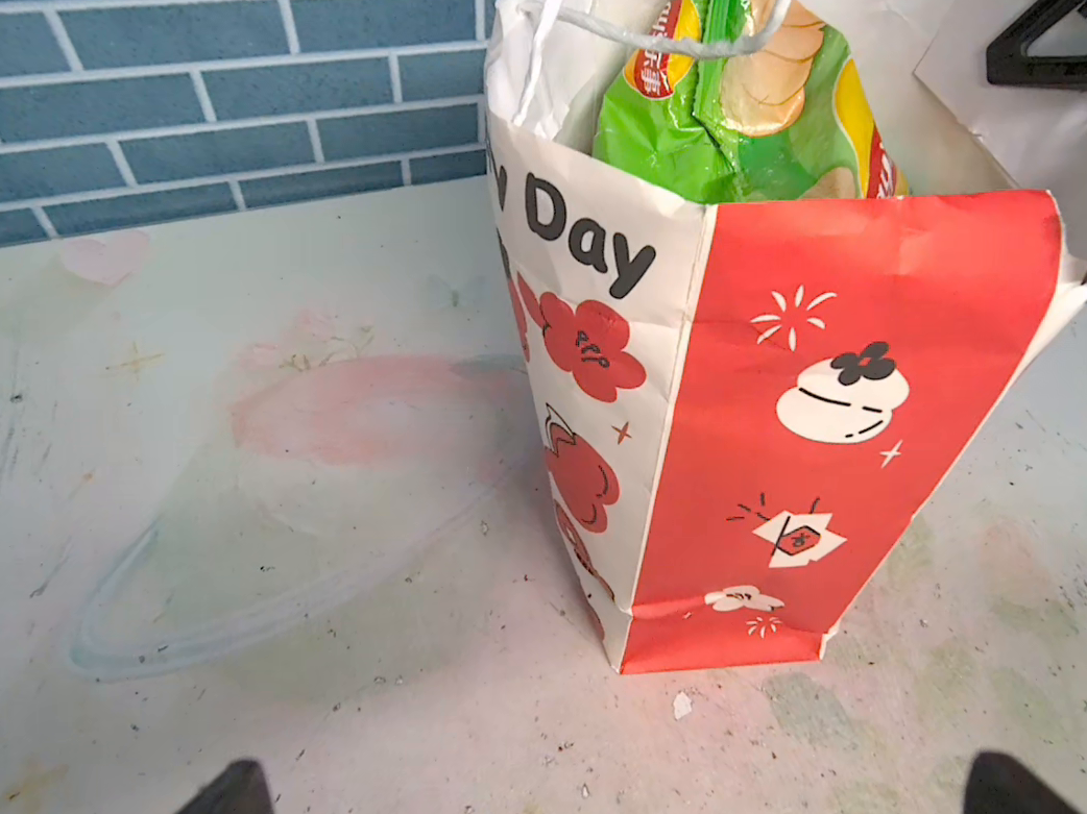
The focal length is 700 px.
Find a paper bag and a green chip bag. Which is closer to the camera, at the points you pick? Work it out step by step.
Paper bag: pixel (776, 356), depth: about 18.5 cm
Green chip bag: pixel (748, 126), depth: about 26.6 cm
Depths: 18.5 < 26.6
Closer: paper bag
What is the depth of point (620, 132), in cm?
25.2
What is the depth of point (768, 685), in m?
0.368
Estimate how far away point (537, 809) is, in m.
0.321
